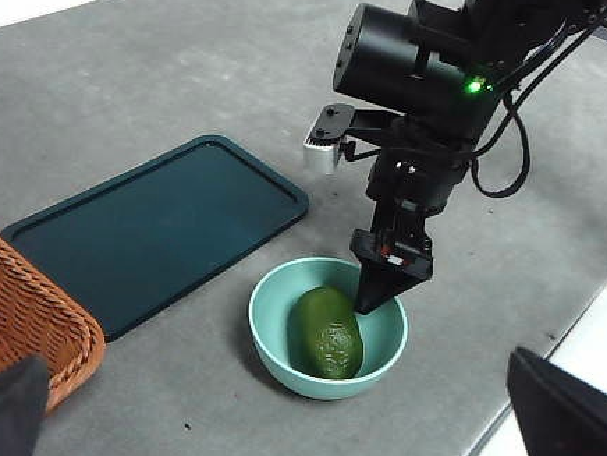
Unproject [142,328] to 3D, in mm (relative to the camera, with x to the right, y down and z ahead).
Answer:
(-133, 83, 521)

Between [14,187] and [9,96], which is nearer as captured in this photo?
[14,187]

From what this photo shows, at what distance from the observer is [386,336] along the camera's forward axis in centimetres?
50.2

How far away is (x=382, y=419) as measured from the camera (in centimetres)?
48.7

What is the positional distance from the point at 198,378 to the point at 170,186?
231 mm

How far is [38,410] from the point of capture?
0.118 meters

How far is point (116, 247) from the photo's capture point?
57.9cm

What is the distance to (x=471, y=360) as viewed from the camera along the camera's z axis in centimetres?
53.6

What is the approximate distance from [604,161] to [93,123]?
607 millimetres

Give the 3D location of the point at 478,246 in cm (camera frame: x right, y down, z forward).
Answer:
(17.5, 1.8, 64.1)

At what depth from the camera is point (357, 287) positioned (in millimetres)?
527

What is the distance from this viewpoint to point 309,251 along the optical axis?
60.9 cm

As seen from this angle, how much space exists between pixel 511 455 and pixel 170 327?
283mm

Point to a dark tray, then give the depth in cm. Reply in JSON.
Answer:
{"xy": [160, 226], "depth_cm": 60.6}

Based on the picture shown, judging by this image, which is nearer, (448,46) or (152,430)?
(448,46)

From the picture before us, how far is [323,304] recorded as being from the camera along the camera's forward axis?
0.505 m

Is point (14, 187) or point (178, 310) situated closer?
point (178, 310)

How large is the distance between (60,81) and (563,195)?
611 millimetres
